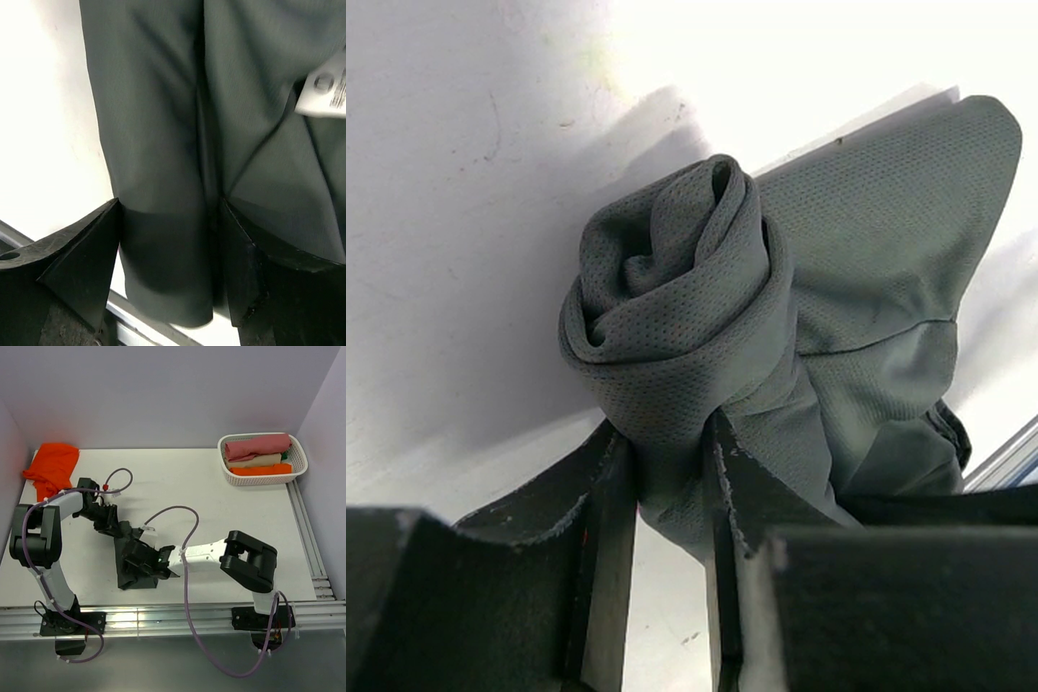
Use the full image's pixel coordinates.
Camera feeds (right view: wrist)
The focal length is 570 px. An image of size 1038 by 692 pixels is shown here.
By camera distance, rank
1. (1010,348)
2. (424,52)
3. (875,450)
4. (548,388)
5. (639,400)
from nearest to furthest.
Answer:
1. (424,52)
2. (639,400)
3. (548,388)
4. (875,450)
5. (1010,348)

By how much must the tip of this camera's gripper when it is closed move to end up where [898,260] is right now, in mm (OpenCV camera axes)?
(67, -44, 18)

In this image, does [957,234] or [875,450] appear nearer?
[957,234]

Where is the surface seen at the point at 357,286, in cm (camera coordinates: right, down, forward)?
(-6.2, -1.1, 10.4)

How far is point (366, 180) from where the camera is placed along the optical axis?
0.316 feet

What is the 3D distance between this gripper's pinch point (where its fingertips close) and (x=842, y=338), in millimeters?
57

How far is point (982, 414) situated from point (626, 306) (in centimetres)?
28.3

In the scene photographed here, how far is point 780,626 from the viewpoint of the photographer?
3.0cm

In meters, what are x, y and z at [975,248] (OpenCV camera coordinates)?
(0.095, -0.033, 0.188)

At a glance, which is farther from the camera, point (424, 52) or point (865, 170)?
point (865, 170)

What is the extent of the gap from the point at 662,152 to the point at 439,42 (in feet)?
0.159

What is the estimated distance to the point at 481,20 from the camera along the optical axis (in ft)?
0.308

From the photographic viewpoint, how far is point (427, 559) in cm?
3.3

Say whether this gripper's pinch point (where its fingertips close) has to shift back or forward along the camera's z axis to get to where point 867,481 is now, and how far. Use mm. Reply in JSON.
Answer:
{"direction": "forward", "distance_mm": 86}

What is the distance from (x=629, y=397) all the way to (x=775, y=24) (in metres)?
0.088

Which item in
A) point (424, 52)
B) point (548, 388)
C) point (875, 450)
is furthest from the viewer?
point (875, 450)

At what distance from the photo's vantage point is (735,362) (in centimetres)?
12.5

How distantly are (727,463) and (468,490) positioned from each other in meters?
0.077

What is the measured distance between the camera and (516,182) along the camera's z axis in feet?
0.363

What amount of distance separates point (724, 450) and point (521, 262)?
58 mm

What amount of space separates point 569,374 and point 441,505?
4.6 cm

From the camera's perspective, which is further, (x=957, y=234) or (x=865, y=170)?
(x=957, y=234)

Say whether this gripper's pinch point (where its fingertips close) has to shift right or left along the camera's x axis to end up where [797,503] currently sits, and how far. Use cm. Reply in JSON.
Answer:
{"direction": "right", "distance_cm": 2.1}

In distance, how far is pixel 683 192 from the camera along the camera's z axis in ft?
0.400

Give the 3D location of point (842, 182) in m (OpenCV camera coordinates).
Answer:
(0.040, -0.043, 0.149)

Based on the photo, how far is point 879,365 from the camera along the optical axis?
179 millimetres

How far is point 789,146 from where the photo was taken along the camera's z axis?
14.4 centimetres
